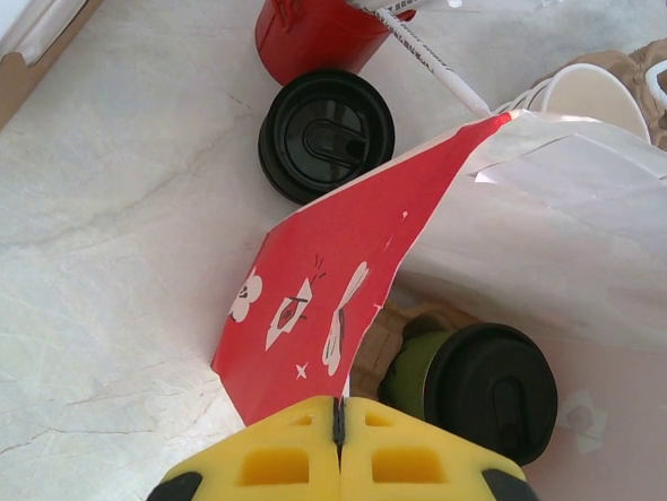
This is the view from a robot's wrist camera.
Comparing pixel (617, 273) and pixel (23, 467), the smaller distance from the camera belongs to pixel (617, 273).
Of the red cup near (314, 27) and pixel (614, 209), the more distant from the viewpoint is the red cup near (314, 27).
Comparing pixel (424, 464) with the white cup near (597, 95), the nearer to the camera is pixel (424, 464).
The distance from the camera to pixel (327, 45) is 29.4 cm.
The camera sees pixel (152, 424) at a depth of 29.5 cm.
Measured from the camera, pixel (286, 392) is 15.9 cm away.
